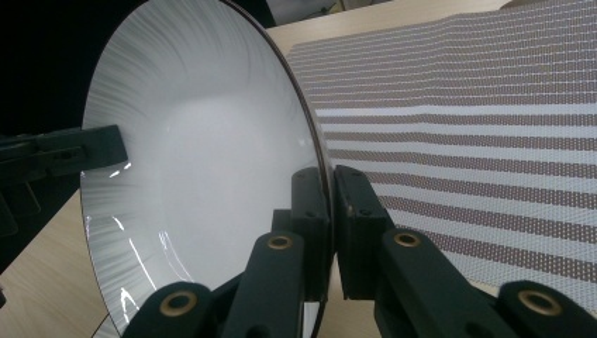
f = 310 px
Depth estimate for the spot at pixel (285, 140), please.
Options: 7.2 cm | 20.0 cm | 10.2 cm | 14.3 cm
14.3 cm
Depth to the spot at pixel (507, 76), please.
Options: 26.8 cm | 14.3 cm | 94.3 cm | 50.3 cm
26.8 cm
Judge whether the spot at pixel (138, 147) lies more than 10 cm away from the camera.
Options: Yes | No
Yes
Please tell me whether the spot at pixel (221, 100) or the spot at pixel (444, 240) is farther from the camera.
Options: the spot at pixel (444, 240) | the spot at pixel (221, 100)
the spot at pixel (444, 240)
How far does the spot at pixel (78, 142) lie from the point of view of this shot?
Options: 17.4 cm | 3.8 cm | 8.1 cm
17.4 cm
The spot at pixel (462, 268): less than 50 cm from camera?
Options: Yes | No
Yes
